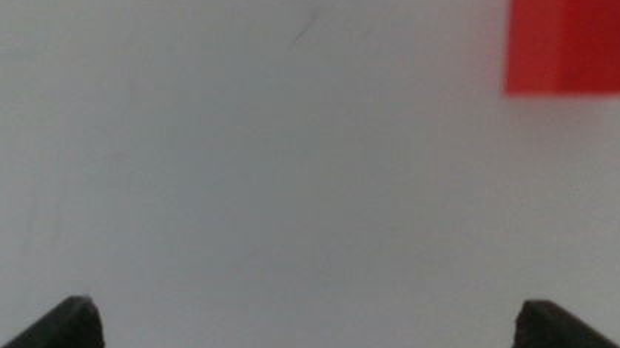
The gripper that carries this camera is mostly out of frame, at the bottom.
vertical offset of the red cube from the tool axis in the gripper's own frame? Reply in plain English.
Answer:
Just 3.3cm up.
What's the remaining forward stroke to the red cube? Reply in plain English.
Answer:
15.5cm.
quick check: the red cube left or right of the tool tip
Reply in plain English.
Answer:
Easy: right.
